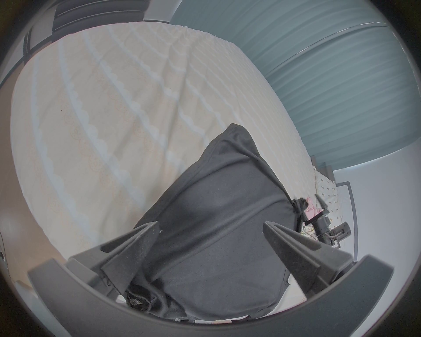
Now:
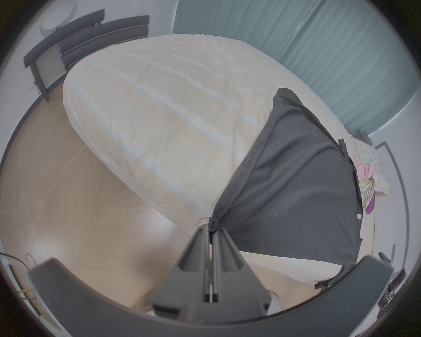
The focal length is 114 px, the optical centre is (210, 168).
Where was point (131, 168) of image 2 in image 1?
moved
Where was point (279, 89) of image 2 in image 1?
[230, 124]
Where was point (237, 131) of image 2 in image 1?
[109, 217]
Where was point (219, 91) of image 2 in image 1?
[113, 142]
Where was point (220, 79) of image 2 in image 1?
[130, 114]
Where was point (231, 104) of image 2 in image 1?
[118, 170]
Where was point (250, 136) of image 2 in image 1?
[125, 223]
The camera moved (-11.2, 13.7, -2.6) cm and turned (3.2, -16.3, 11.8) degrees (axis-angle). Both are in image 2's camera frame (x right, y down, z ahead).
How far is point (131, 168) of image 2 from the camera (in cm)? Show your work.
Match in image 1: it moved, so can't triangulate
Depth by eye: about 12.5 cm
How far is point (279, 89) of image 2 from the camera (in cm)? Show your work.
Match in image 1: (230, 124)
Lens distortion: too large to triangulate
Depth by eye: about 27.3 cm
